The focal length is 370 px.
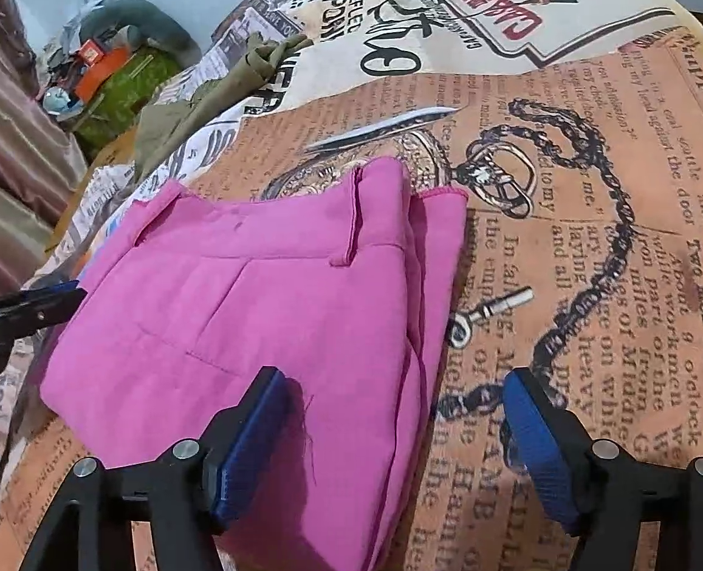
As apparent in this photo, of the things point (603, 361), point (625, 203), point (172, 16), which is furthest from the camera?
point (172, 16)

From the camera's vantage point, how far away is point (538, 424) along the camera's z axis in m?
0.081

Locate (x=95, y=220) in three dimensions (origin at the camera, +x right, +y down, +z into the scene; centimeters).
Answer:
(-37.9, -9.2, 45.2)

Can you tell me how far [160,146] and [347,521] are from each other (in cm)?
52.3

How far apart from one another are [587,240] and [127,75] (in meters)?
1.752

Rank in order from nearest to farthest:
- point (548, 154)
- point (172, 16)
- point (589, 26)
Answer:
point (548, 154), point (589, 26), point (172, 16)

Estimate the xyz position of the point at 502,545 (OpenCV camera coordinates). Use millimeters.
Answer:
(43, 79, 87)

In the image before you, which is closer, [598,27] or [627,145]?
[627,145]

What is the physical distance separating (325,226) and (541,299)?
0.092 metres

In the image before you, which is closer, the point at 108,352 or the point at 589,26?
the point at 108,352

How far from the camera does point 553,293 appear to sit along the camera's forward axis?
132 mm

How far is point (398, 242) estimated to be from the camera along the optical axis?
135 mm

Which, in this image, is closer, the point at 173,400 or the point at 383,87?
the point at 173,400

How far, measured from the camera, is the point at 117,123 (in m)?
1.299

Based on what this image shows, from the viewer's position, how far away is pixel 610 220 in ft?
0.461

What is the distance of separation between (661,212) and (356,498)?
17.8 centimetres

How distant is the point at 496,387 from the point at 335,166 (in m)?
0.177

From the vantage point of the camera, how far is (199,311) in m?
0.156

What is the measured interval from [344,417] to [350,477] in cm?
1.9

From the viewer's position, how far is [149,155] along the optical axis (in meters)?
0.464

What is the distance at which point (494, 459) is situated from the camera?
10.2cm

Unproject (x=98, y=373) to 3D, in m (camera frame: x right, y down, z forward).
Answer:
(-0.122, 0.041, 0.146)

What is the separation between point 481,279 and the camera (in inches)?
5.68
